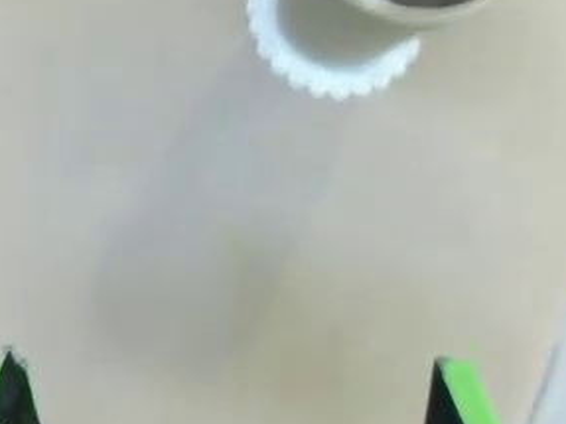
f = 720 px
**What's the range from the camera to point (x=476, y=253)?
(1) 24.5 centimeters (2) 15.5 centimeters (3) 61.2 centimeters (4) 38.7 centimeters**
4

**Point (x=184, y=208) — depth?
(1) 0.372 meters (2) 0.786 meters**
1

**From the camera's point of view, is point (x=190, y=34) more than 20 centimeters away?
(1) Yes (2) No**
1

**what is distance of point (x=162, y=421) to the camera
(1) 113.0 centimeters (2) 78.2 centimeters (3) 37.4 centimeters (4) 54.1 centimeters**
3

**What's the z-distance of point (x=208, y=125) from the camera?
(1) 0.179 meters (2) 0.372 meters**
2

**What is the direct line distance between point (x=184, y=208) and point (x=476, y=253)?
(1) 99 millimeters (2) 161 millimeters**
2

